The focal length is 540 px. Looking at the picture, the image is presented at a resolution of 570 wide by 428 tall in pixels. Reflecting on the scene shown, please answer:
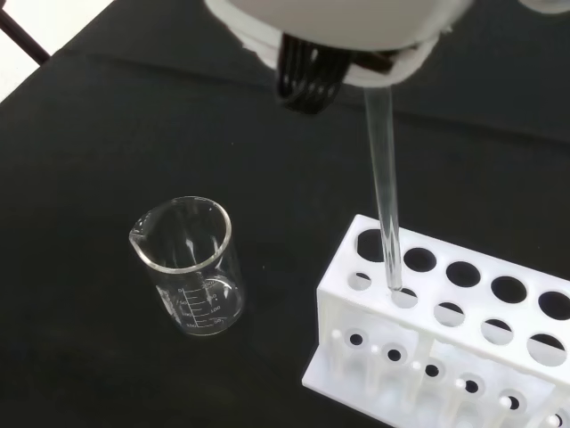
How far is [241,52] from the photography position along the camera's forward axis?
2.302 ft

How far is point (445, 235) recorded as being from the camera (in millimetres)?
492

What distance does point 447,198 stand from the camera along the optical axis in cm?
52.0

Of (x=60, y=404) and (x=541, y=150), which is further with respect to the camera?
(x=541, y=150)

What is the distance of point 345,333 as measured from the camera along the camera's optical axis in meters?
0.432

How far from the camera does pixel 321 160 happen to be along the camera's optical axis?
1.852 feet

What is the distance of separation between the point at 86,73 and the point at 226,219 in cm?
41.4

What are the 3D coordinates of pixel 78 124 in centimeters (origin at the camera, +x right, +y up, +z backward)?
(-23.9, 10.4, -62.8)

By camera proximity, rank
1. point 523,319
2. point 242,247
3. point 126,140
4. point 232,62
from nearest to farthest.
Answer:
point 523,319 → point 242,247 → point 126,140 → point 232,62

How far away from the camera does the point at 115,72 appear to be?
69.1cm

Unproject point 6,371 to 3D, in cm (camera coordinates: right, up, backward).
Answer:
(-22.1, -12.3, -43.2)

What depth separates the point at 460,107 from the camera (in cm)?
60.5

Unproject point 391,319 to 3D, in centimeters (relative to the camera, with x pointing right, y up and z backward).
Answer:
(6.5, -6.5, -33.9)

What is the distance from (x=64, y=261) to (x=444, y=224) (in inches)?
13.74

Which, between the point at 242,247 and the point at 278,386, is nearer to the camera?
the point at 278,386

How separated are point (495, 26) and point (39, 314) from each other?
62.4 centimetres

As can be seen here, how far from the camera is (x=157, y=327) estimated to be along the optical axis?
44.9 cm

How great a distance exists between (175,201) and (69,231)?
172 mm

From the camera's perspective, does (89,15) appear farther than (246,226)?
Yes

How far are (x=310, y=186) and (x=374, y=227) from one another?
0.532 ft

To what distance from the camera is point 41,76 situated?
697 mm

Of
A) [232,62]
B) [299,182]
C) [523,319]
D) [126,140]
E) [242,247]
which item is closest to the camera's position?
[523,319]

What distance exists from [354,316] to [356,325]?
4.5cm
